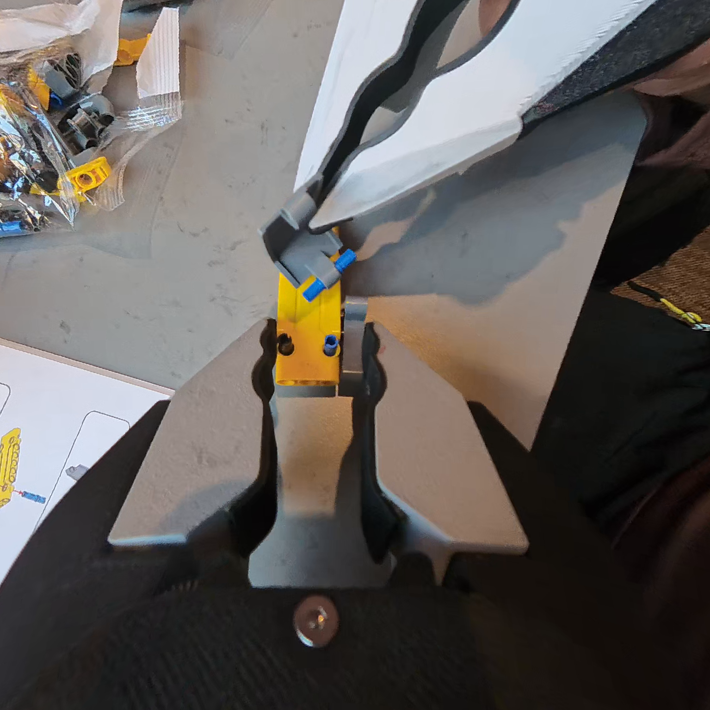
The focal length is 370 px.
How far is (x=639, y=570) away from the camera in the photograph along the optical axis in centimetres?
20.3

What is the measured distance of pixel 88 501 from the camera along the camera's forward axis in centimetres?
6.4

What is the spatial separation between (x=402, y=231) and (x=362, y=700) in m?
0.160

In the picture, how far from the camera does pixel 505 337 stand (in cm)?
16.1

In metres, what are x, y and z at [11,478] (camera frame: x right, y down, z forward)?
(-0.131, 0.047, 0.129)

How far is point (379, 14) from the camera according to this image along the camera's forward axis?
10.0cm

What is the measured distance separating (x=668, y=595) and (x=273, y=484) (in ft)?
0.694

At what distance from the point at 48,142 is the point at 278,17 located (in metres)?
0.140

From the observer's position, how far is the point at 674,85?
15.2cm

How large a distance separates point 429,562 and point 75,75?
0.237 metres

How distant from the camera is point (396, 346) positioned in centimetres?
11.7

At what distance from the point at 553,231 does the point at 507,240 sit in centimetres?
2.1

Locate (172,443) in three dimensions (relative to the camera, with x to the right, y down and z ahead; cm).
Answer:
(-4.1, 1.9, 7.8)

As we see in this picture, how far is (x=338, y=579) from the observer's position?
0.132 m

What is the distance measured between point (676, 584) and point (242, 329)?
0.756 ft

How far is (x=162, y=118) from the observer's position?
0.550ft

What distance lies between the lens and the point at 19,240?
0.503 feet

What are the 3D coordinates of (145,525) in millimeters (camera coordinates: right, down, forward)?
(-37, 30, 61)
